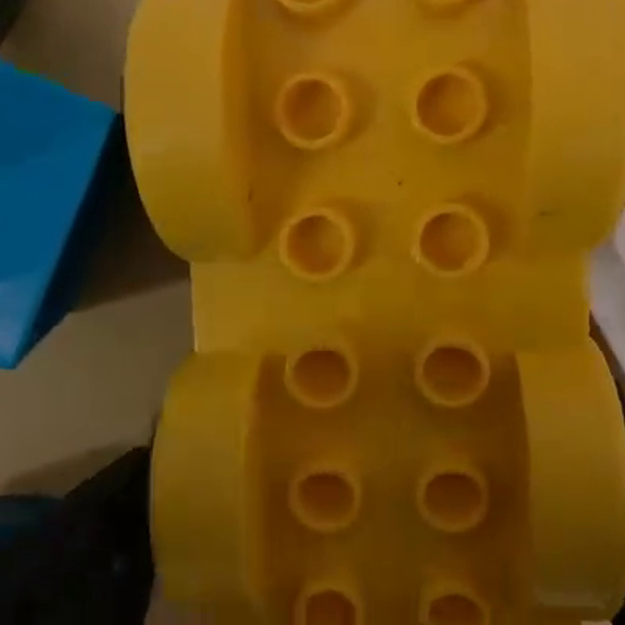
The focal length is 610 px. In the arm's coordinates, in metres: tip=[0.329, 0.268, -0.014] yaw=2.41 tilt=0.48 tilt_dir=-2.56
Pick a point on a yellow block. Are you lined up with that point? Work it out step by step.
Yellow block: at (387, 187)
Where the gripper would land: (379, 477)
Offset right in the image ~ -0.003 m
Offset up in the image ~ 0.042 m
Image right, in the arm's axes = (cos(yaw), sin(yaw)) = (cos(2.41), sin(2.41)) = (-0.744, 0.668)
Image up, in the arm's axes = (-sin(yaw), cos(yaw)) = (-0.668, -0.744)
Move = offset right * image right + offset up * image up = -0.003 * (-0.744, 0.668) + 0.042 * (-0.668, -0.744) = (-0.026, -0.033) m
New position = tip + move = (0.329, 0.268) + (-0.026, -0.033) = (0.303, 0.235) m
Distance to move = sqrt((-0.026)**2 + (-0.033)**2) = 0.042 m
Lined up (within 0.02 m)? 0.042 >= 0.02, so no
